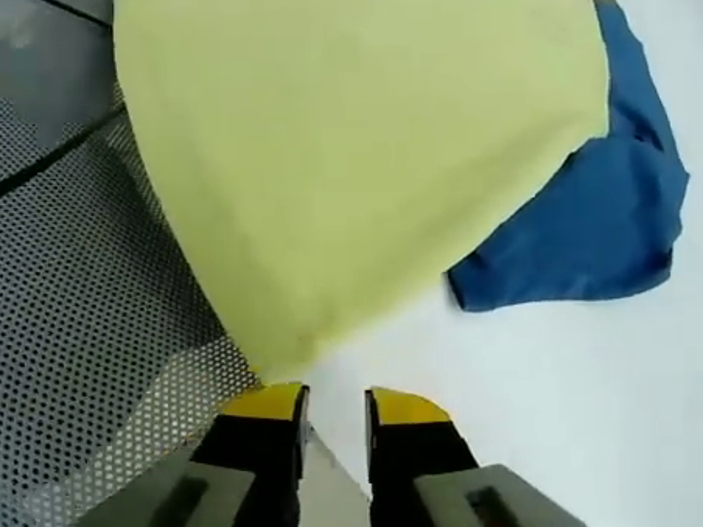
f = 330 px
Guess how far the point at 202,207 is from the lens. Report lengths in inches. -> The point at 202,207 sits about 6.2 in away.
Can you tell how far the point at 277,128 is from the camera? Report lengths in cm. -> It's roughly 16.0 cm from the lens.
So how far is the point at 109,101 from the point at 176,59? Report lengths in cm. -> Around 6.7 cm, point to point.
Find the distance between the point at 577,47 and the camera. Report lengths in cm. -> Around 16.6 cm.
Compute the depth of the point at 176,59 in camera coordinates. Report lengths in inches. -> About 6.4 in.
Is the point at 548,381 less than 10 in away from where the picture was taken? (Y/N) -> Y
